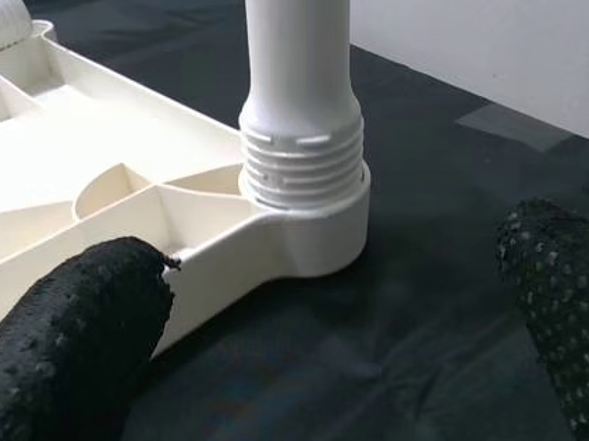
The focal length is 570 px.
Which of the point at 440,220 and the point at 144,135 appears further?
the point at 144,135

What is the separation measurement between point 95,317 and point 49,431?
15 millimetres

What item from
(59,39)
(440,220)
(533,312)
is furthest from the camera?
(59,39)

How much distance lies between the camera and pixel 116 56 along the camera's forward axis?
44.6 cm

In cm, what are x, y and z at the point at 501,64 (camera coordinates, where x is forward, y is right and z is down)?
(37.8, 14.0, -10.5)

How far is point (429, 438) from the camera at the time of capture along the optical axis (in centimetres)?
17.1

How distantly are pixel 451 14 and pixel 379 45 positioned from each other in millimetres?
75

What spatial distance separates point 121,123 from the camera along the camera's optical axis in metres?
0.34

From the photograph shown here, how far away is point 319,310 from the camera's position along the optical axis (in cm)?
21.7

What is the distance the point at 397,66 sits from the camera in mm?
401

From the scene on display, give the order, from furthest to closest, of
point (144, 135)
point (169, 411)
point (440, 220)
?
point (144, 135) > point (440, 220) > point (169, 411)

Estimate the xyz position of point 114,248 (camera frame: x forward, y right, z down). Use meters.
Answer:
(0.086, -0.027, 0.004)

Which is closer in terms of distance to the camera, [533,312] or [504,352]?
[533,312]

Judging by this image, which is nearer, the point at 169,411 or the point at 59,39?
the point at 169,411

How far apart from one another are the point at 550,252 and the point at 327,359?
0.418 ft

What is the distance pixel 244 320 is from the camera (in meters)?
0.22

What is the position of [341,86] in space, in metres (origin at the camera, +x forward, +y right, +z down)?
(0.202, 0.017, -0.048)

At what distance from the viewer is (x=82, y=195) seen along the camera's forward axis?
0.764 feet

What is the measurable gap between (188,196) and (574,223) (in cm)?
16.8

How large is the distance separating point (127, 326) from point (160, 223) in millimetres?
164

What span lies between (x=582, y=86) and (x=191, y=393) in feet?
0.96

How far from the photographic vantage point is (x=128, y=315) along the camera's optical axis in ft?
0.27

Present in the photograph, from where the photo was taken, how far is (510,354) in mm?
192
